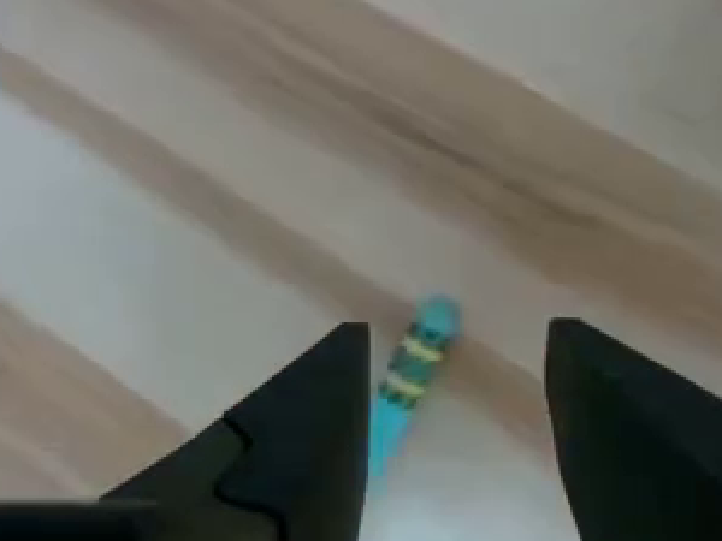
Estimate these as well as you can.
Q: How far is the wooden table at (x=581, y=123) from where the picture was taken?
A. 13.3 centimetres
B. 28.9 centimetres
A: A
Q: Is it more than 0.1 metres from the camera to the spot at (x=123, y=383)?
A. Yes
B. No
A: A
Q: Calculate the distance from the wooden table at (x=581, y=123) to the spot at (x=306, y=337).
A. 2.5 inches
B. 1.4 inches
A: A
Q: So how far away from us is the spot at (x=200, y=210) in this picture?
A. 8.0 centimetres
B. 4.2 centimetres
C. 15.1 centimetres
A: C
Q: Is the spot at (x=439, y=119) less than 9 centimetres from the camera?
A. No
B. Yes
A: A
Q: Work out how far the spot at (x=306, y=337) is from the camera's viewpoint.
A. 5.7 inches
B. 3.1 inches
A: A
